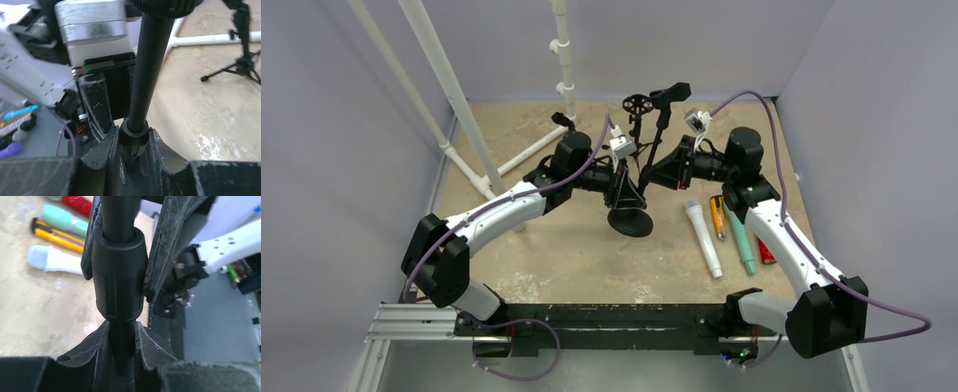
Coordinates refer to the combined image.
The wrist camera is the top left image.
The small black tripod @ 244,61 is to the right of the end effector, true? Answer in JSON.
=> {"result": true}
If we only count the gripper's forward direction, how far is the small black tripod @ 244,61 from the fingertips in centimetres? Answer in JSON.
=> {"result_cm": 24.2}
